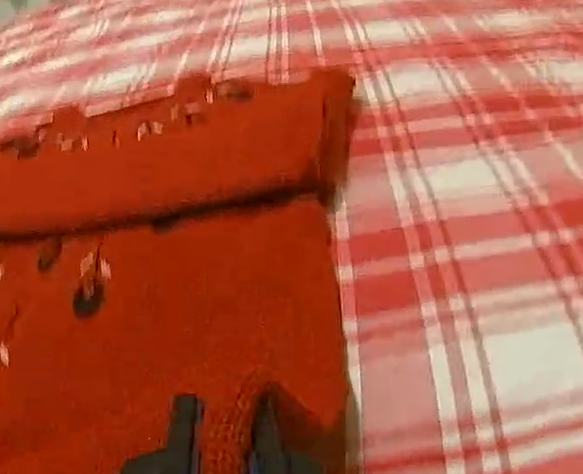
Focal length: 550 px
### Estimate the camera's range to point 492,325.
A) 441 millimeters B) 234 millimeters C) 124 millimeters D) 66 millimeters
B

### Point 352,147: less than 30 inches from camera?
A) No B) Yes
B

